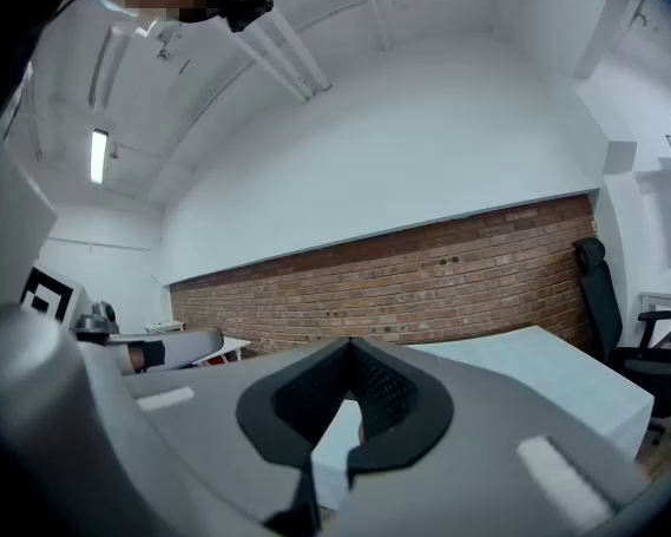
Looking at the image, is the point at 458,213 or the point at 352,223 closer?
the point at 458,213

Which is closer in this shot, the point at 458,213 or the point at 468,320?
the point at 458,213

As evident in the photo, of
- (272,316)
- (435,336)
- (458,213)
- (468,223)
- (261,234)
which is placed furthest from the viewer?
(272,316)

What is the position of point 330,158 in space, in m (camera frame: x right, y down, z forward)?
(-0.042, -0.705, 1.021)

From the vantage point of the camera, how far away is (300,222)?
1.130 metres

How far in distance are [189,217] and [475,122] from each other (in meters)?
3.123

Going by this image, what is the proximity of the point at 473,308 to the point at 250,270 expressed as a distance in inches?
67.36

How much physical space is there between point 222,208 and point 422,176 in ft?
5.912

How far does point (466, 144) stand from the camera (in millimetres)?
653

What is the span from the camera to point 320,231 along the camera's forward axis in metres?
1.061

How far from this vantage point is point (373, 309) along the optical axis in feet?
3.454

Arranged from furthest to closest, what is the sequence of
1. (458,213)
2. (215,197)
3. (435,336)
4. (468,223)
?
(215,197) → (435,336) → (468,223) → (458,213)

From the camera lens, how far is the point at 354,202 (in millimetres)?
955

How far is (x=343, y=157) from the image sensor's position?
980mm

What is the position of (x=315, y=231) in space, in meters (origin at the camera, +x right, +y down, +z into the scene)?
(-0.125, -0.224, 1.075)

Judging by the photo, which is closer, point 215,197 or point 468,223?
point 468,223

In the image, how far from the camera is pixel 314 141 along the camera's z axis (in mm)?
1083

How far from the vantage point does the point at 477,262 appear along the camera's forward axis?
780mm

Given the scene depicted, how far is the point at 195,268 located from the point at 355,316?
199.0 centimetres

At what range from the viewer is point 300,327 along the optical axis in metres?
1.308

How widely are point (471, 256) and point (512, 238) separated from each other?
263mm

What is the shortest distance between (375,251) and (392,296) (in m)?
0.284

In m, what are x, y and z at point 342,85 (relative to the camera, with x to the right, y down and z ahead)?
(0.019, -1.419, 0.975)
